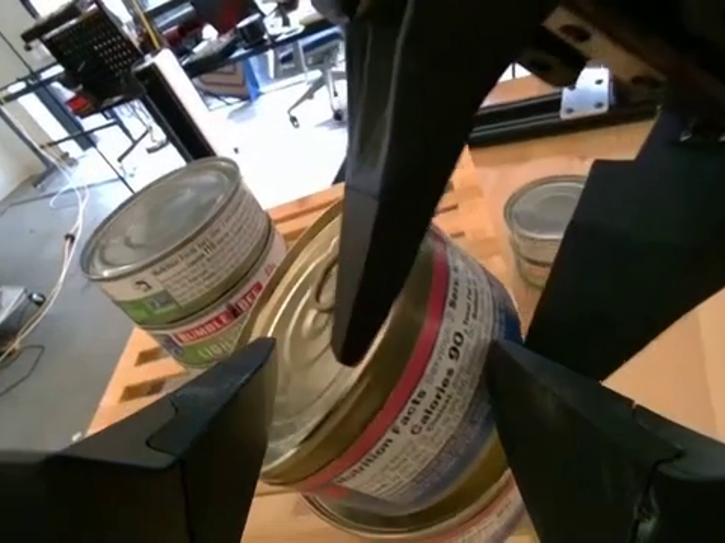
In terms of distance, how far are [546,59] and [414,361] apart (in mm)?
80

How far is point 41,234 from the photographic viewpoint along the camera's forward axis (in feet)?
11.463

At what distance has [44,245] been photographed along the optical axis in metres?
3.304

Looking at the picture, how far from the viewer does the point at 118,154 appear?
3545mm

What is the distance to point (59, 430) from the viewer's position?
1.931 metres

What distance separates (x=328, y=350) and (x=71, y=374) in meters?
2.493

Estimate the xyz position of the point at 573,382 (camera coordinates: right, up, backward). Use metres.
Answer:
(0.036, -0.019, -0.084)

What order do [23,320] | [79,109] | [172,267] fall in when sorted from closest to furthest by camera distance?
[172,267], [79,109], [23,320]

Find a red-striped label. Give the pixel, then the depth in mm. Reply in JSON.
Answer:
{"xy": [426, 376], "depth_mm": 101}

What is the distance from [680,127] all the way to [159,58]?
1971mm

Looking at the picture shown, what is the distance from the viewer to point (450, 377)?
10.4 cm

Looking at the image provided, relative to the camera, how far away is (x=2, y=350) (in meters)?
2.490

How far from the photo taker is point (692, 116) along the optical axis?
109 mm

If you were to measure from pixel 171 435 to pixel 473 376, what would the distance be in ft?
0.222

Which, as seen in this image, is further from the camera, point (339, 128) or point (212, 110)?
point (212, 110)

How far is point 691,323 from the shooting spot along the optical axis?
0.371 m

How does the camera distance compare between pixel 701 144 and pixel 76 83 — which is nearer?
pixel 701 144

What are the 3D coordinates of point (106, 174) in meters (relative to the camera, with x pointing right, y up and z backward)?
(-2.025, 0.770, -3.760)
